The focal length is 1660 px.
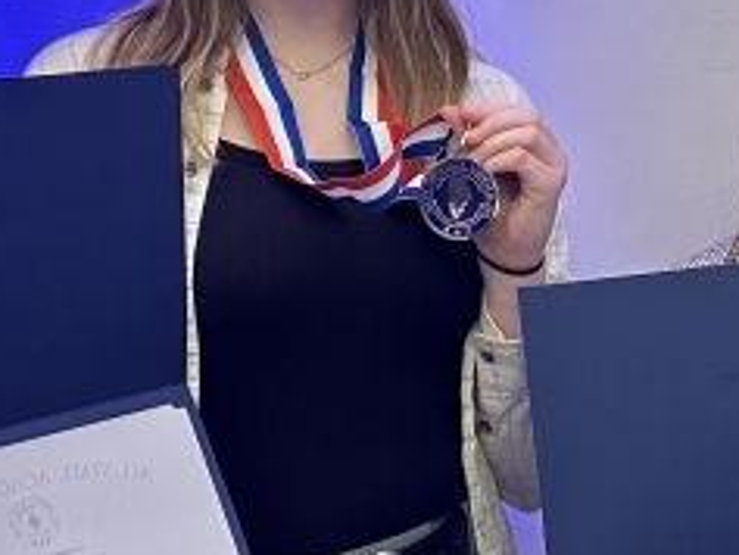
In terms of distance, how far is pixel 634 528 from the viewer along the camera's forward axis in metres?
1.20

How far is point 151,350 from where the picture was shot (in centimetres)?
132

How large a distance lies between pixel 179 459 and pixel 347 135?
35cm

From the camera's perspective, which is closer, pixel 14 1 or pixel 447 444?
pixel 447 444

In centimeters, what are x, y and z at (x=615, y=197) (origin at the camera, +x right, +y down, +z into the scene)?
(31, -10, 206)

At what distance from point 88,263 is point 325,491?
29cm

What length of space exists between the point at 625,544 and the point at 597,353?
14 cm

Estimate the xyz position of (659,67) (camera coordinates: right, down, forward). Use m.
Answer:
(0.36, -0.26, 2.02)

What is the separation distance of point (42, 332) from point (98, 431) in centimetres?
9

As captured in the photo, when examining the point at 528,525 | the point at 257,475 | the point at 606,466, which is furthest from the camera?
the point at 528,525

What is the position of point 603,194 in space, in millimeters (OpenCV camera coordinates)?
(292, -104, 2061)

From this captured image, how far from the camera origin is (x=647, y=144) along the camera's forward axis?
2.04 metres

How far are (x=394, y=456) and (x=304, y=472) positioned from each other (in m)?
0.08

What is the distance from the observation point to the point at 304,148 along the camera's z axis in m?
1.47

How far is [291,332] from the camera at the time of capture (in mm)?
1420

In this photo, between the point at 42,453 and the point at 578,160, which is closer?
the point at 42,453

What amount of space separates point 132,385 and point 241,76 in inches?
12.8

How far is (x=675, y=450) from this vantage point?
1.20 metres

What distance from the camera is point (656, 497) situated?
1.20m

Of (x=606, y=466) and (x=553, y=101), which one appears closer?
(x=606, y=466)

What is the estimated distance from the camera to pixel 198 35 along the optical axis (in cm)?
152

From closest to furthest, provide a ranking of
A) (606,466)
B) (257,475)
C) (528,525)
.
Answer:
(606,466) < (257,475) < (528,525)

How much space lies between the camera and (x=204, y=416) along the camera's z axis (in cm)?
144
